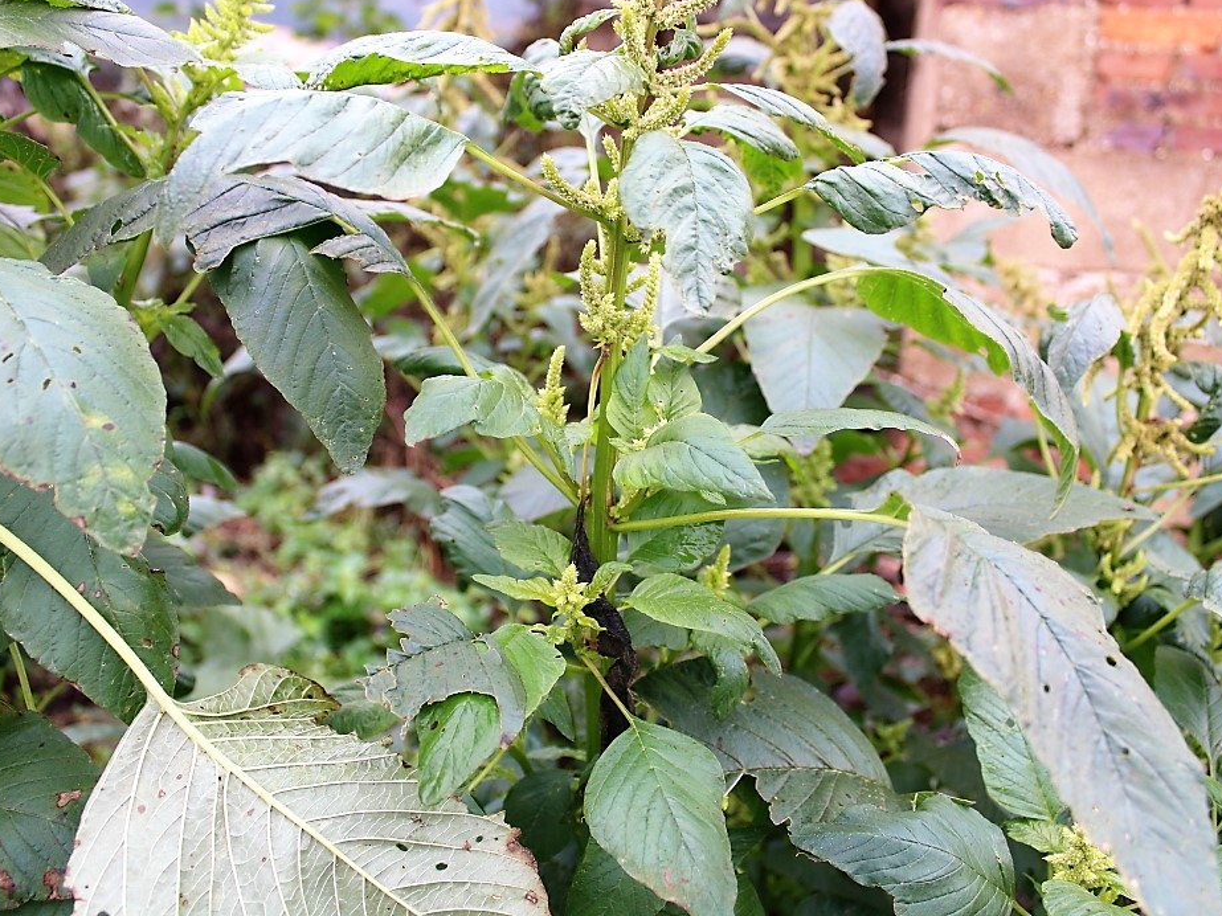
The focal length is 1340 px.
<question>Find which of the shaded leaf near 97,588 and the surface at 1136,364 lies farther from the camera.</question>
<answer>The surface at 1136,364</answer>
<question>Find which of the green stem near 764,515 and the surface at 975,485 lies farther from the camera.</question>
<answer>The surface at 975,485</answer>
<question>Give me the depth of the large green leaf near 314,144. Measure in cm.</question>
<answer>53.2 cm</answer>
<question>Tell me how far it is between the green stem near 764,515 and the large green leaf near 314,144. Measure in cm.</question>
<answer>24.9 cm</answer>
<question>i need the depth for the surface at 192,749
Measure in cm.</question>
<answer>56.3 cm</answer>
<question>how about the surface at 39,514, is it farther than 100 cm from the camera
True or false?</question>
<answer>False</answer>
